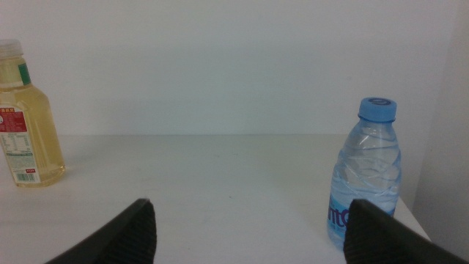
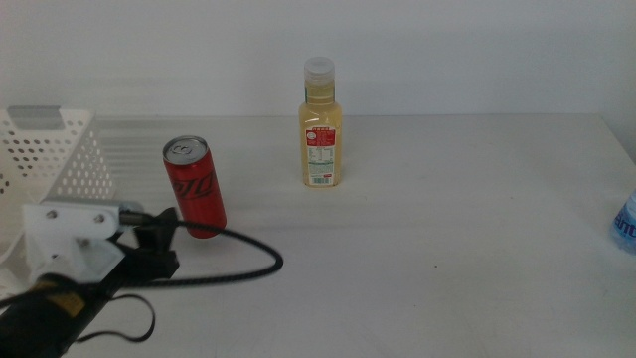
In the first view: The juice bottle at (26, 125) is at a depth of 453 mm.
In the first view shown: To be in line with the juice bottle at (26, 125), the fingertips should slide 289 mm to the left.
